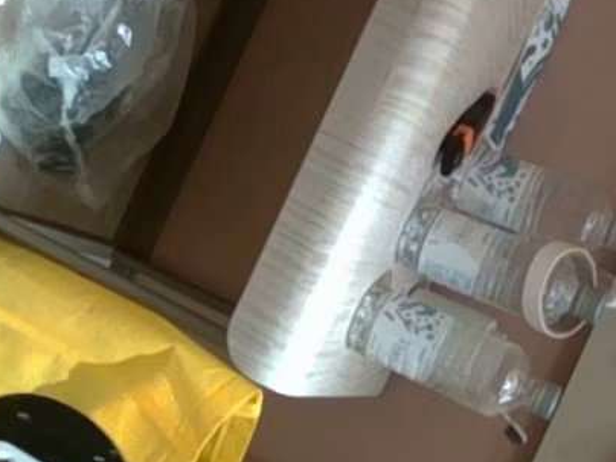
<question>Work out how far the yellow bag at x=80, y=365 is from the camera's viewpoint.</question>
<answer>845mm.</answer>
<question>i need the depth for the spot at pixel x=127, y=345</question>
<answer>833mm.</answer>
<question>Quick check: how far is the spot at pixel x=157, y=110 from the yellow bag at x=80, y=365?</question>
<answer>283mm.</answer>
<question>ok so the spot at pixel x=394, y=291 and the spot at pixel x=433, y=412, which one is further away from the camera in this shot</question>
<answer>The spot at pixel x=433, y=412.</answer>
